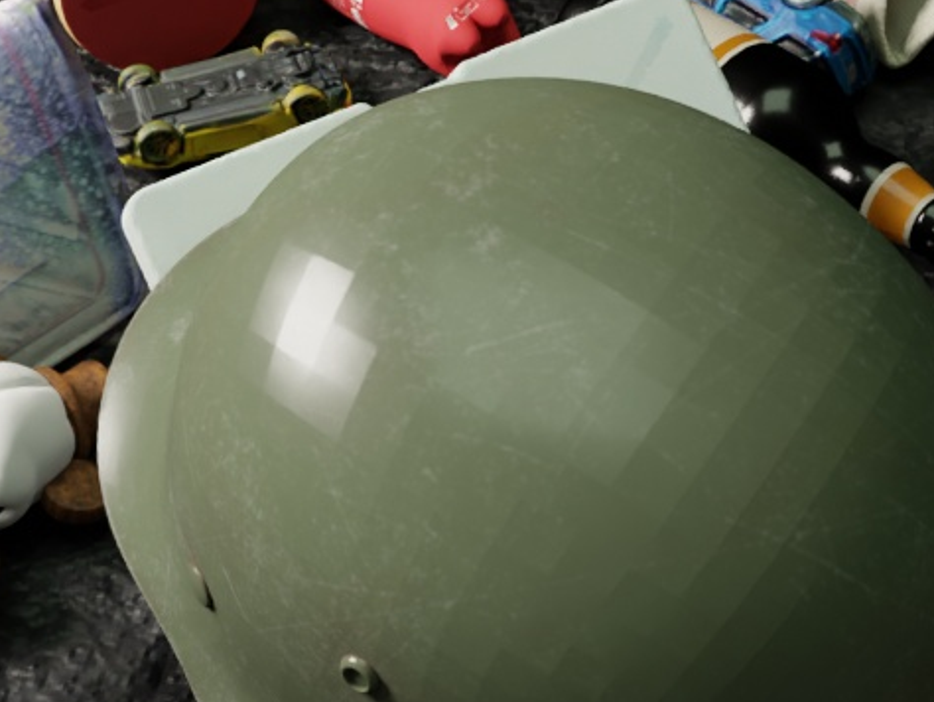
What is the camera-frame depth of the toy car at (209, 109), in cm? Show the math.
Edge pixels: (108, 130), (337, 68)
Real size parallel to the image plane ~ 9.6 cm
Apparent size = sqrt((337 - 108)**2 + (130 - 68)**2) = 237 px
Focal length ~ 1810 px
Distance = focal length * real size / apparent size = 1810 * 9.6 / 237 = 73.3 cm
